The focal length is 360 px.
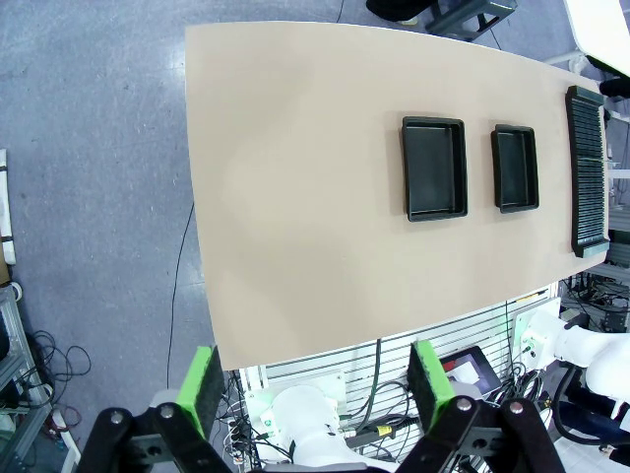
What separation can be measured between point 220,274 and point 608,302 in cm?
293.1

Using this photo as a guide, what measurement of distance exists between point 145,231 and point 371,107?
1090mm

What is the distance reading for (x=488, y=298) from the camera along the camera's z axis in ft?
2.44

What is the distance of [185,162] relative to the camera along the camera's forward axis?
4.371ft

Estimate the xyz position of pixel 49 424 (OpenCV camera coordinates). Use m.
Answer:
(-1.322, 0.909, 1.237)

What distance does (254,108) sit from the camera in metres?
0.54

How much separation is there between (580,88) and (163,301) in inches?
65.30

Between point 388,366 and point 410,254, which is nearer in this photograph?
point 410,254

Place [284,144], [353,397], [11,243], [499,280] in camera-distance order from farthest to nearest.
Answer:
[11,243] → [353,397] → [499,280] → [284,144]

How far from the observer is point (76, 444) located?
4.307 ft

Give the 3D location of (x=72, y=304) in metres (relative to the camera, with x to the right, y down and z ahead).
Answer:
(-1.046, 0.273, 1.265)

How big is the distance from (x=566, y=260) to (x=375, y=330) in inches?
24.69

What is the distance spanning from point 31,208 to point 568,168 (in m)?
1.93

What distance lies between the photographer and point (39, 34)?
102.1 cm

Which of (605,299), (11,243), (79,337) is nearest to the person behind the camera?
(11,243)

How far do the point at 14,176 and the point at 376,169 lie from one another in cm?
148.3

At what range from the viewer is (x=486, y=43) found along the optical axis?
1.68m

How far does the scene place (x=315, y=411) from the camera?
2.301 ft

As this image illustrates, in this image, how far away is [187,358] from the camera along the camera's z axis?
1.45 meters

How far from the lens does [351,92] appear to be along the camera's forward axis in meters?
0.58

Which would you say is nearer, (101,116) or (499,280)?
(499,280)

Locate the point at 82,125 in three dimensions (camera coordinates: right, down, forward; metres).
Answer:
(-0.950, -0.472, 1.177)

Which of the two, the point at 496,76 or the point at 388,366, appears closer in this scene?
the point at 496,76
